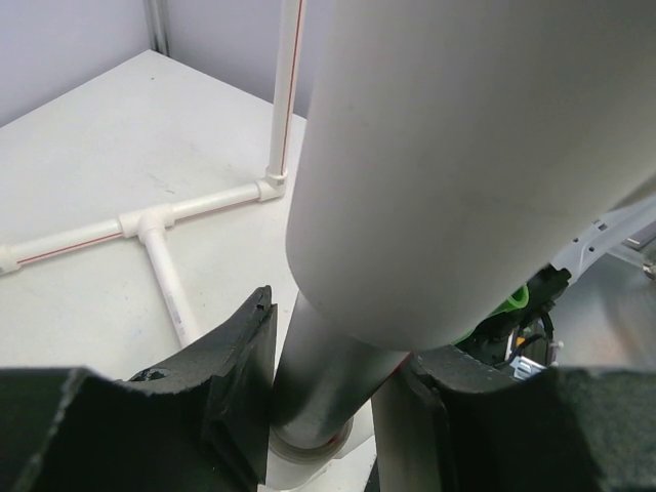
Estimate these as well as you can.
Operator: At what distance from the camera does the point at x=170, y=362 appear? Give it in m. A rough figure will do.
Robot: 0.08 m
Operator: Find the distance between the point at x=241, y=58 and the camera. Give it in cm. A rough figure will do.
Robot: 73 cm
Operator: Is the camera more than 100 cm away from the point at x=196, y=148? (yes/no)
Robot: no
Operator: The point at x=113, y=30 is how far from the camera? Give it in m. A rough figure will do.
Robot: 0.65 m
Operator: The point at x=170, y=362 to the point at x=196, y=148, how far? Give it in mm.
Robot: 589 mm
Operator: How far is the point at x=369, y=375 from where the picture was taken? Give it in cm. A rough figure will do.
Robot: 9 cm
